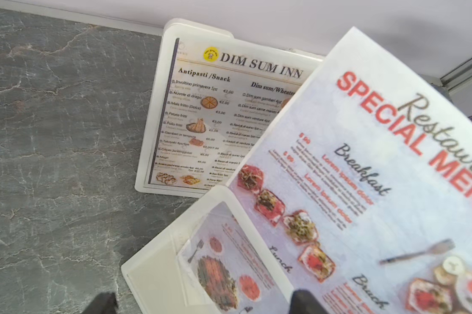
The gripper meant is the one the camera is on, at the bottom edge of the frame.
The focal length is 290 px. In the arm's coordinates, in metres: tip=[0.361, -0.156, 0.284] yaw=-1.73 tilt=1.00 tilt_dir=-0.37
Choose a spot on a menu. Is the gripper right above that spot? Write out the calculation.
Menu: at (404, 179)
Going straight down, the gripper lands at: (126, 311)
Gap right in the picture ≈ 0.107 m
Gap up in the picture ≈ 0.054 m
Picture right, in the arm's axes = (cos(yaw), sin(yaw)) = (cos(-1.73), sin(-1.73)) = (-0.159, -0.987)
Picture up, in the arm's axes = (-sin(yaw), cos(yaw)) = (0.987, -0.159)
Move = gap right * picture right + gap up * picture up = 0.107 * (-0.159, -0.987) + 0.054 * (0.987, -0.159) = (0.036, -0.114) m
New position = tip + move = (0.361, -0.156) + (0.036, -0.114) = (0.397, -0.270) m
Length of the move = sqrt(0.036^2 + (-0.114)^2) = 0.120 m
Lined up (within 0.02 m)? 0.120 >= 0.02, so no
